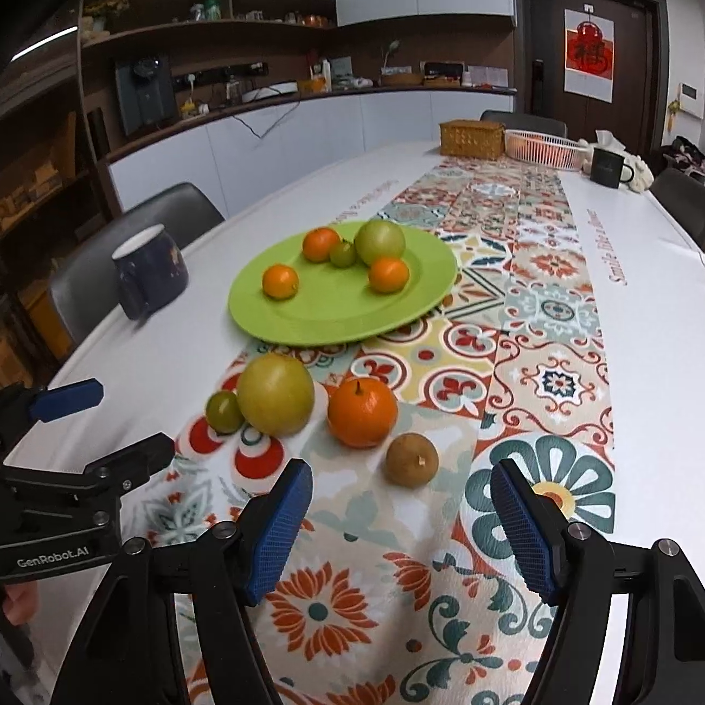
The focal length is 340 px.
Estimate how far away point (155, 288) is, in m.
0.305
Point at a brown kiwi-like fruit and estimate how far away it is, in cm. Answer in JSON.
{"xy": [411, 460], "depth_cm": 16.5}
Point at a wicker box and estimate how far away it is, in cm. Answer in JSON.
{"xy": [473, 139], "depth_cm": 70.9}
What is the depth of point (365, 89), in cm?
143.7
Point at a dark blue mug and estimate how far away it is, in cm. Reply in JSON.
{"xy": [150, 271], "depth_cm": 29.0}
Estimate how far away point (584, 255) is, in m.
0.357
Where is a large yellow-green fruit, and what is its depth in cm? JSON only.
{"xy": [276, 393], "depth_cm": 18.0}
